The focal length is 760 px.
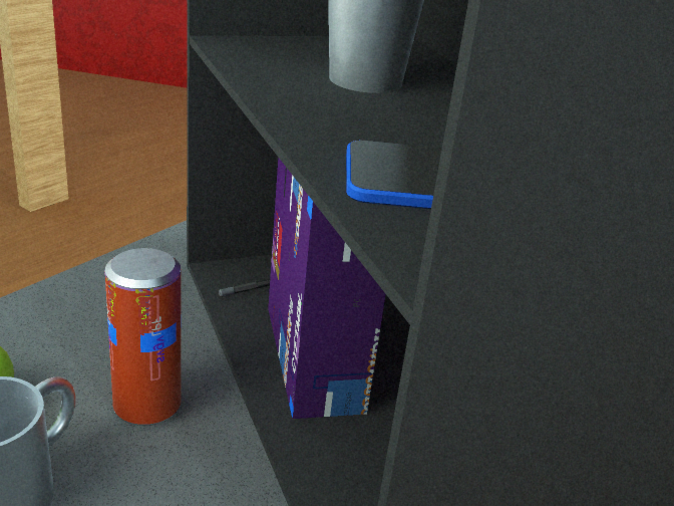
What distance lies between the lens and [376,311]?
566 millimetres

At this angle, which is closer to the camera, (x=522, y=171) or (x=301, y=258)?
(x=522, y=171)

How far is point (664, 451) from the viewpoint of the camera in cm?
45.0

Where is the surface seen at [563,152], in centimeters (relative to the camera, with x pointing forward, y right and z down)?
(30.2, 9.0, -4.0)

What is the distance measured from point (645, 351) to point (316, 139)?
0.235 metres

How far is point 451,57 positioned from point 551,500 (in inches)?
16.18

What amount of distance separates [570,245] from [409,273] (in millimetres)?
73

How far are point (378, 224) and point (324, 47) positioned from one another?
0.342 meters

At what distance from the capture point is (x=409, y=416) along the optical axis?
1.138 feet

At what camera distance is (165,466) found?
55.8 cm

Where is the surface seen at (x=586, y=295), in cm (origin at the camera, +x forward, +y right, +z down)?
(35.1, 11.6, 2.0)

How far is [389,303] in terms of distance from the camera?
30.12 inches

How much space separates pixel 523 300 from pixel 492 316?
1.6cm

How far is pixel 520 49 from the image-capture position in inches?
10.63

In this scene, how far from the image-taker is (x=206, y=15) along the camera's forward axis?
0.673 m

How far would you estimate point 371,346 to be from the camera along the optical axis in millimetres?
583

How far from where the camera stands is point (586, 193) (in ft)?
1.044

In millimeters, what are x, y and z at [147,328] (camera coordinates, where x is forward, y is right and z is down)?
(543, -135, 54)

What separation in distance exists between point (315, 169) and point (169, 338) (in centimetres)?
19.4

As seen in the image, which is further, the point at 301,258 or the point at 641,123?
the point at 301,258
